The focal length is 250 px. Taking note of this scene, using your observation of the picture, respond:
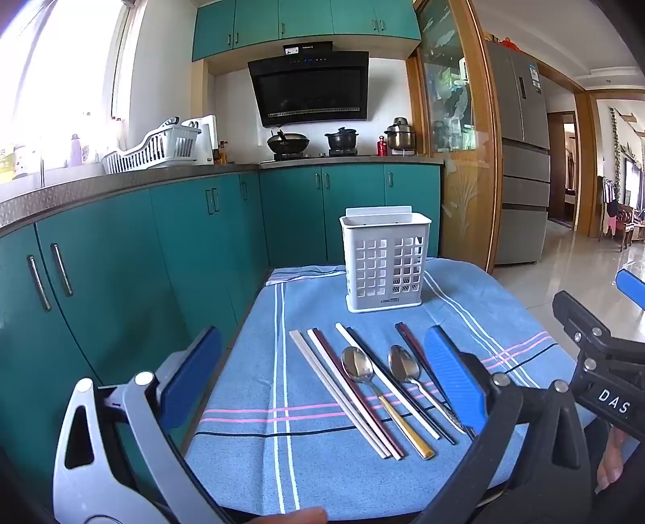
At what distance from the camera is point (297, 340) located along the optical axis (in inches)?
14.19

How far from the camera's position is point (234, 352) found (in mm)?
341

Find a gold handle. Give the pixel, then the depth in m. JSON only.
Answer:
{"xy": [359, 369], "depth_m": 0.284}

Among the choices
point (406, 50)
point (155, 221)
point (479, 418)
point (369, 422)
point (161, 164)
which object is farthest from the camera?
point (406, 50)

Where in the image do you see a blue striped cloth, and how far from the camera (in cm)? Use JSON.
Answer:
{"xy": [250, 387], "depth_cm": 27.5}

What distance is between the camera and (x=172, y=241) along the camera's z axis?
651 mm

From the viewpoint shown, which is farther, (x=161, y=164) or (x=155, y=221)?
(x=161, y=164)

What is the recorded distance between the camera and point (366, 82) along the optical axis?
1576 mm

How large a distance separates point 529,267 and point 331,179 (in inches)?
71.14

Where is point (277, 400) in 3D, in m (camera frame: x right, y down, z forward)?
(-0.053, 0.170, 0.256)

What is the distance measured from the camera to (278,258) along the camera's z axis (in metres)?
1.785

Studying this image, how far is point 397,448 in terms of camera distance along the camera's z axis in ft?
0.599

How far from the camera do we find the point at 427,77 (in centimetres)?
147.2

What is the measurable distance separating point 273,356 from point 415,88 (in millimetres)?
2295

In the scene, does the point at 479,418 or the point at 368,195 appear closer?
the point at 479,418

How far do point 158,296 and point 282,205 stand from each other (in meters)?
1.193

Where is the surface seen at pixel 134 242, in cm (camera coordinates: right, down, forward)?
(-46.0, -3.5, 47.7)

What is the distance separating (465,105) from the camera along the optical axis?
42.87 inches

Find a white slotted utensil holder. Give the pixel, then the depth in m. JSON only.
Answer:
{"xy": [385, 264], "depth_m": 0.395}

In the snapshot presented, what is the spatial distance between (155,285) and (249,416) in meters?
0.500
